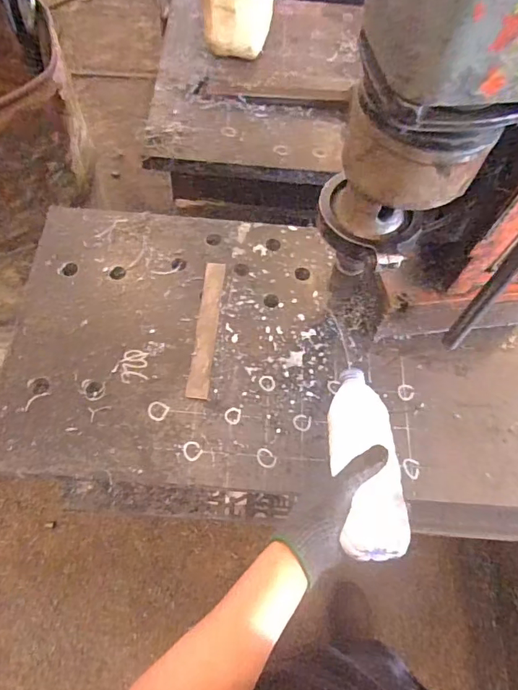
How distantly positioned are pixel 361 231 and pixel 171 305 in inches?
12.06

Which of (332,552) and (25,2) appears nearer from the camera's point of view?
(332,552)

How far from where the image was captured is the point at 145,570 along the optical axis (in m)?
1.26

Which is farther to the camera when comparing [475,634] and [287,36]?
[475,634]

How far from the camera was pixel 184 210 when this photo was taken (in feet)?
4.25

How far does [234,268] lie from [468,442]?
17.09 inches

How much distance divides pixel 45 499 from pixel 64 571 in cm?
20.8

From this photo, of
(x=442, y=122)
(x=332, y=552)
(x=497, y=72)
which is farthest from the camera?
(x=332, y=552)

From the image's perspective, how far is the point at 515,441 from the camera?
26.62 inches

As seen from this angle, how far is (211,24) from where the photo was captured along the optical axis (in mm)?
949

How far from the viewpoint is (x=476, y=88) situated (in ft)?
1.24

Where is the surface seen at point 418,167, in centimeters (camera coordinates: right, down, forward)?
(14.7, -16.3, 45.6)

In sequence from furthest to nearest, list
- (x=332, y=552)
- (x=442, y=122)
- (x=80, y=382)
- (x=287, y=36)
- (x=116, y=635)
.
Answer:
1. (x=116, y=635)
2. (x=287, y=36)
3. (x=80, y=382)
4. (x=332, y=552)
5. (x=442, y=122)

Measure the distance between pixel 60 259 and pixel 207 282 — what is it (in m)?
0.23

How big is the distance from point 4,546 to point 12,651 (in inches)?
10.52

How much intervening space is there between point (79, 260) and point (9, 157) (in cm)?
36.5

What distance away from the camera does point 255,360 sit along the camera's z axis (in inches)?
27.42

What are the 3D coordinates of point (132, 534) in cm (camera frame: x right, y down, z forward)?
(-35.7, 53.5, 129.1)

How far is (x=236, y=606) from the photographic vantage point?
0.41m

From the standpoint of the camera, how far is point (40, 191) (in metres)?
1.02

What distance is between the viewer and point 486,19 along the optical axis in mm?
336

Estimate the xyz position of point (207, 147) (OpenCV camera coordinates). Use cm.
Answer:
(-9.7, -36.2, 89.9)

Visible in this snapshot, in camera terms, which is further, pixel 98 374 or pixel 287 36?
pixel 287 36
